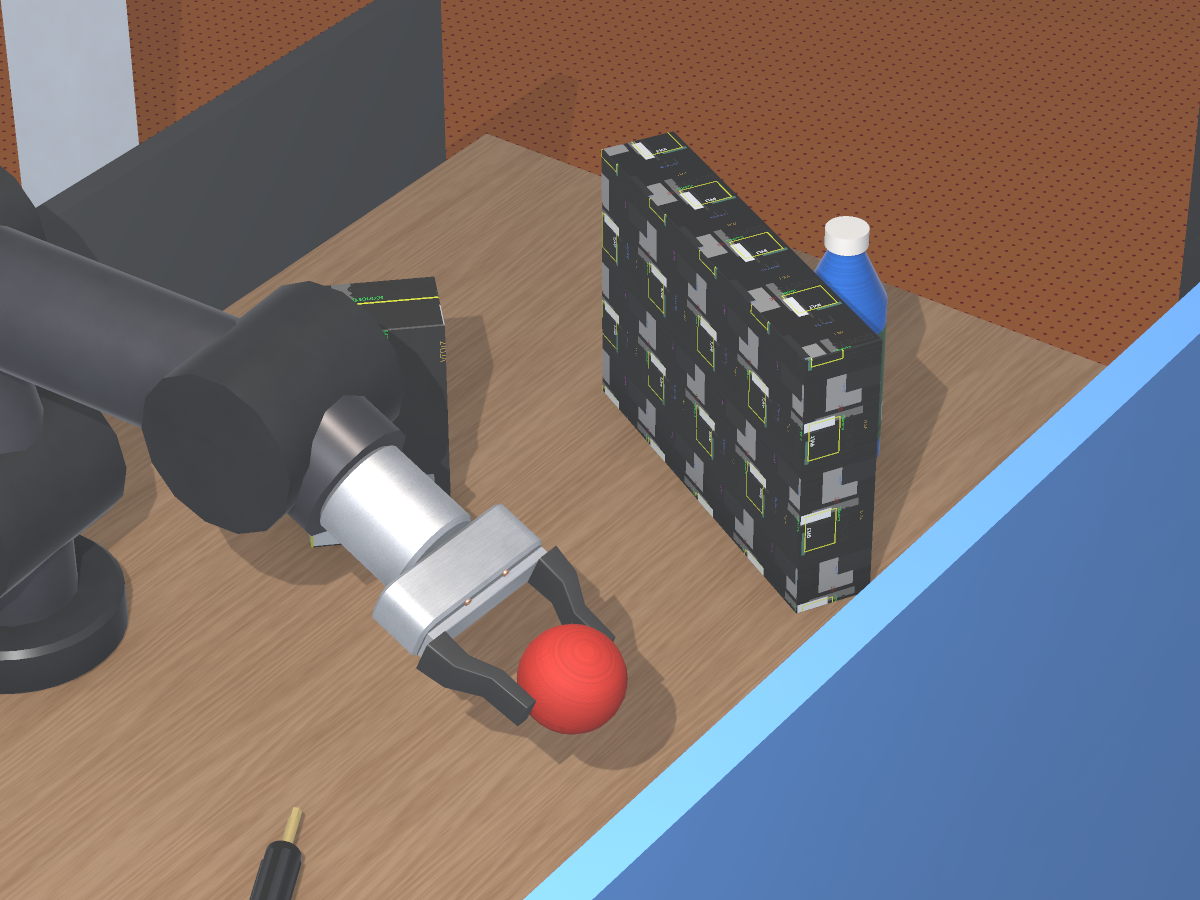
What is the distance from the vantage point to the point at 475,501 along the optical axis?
2.48 meters

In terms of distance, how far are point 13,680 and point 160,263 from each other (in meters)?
0.48

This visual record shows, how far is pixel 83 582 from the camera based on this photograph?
2.35m

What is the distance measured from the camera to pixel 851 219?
2.43 meters

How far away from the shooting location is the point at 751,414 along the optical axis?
92.60 inches

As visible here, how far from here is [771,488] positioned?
235.4cm

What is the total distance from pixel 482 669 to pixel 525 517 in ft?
1.31

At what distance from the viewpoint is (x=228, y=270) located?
2752 mm

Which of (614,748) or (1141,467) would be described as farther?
(614,748)

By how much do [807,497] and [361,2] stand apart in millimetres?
2427

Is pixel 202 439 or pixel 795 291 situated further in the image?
pixel 795 291

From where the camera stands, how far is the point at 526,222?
277.4cm

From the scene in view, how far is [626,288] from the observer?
8.178 ft

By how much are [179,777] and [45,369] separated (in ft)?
0.90

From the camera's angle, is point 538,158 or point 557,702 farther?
point 538,158

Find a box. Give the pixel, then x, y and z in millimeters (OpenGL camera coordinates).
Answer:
(740, 369), at (92, 53, -2349)

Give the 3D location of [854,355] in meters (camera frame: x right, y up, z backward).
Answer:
(0.161, 0.060, -2.270)

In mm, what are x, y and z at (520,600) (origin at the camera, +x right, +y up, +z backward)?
(-53, -100, -2384)
